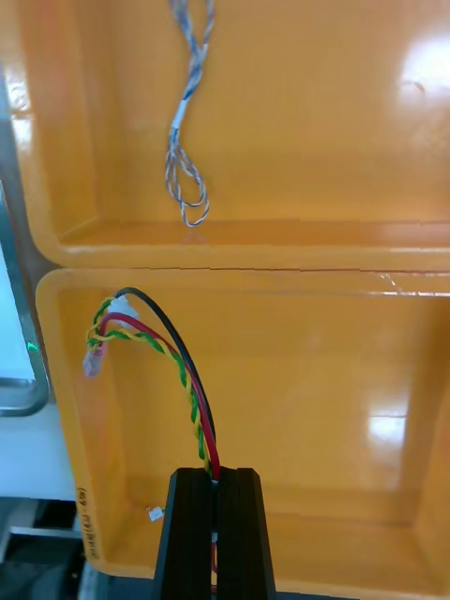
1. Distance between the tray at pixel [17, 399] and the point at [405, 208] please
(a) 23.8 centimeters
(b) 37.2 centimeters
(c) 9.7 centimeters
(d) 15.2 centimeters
b
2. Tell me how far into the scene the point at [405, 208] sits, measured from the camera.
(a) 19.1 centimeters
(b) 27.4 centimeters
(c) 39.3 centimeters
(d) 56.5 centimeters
b
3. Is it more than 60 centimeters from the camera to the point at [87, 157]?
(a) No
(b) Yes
a
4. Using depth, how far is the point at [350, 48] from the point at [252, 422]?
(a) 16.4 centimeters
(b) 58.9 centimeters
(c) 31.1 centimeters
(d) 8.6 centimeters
c
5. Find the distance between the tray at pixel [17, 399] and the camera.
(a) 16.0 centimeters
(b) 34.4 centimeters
b
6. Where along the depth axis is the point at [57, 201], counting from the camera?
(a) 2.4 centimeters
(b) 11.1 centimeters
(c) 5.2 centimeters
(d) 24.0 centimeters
d
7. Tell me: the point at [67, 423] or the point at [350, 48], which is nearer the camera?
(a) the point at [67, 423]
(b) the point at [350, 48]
b
